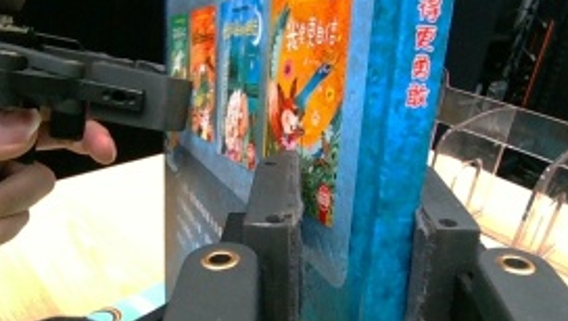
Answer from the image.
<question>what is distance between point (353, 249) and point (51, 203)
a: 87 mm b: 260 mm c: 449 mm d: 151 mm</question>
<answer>c</answer>
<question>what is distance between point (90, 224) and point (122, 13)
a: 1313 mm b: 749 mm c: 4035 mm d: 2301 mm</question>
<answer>b</answer>
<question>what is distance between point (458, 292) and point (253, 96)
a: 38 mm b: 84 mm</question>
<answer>b</answer>
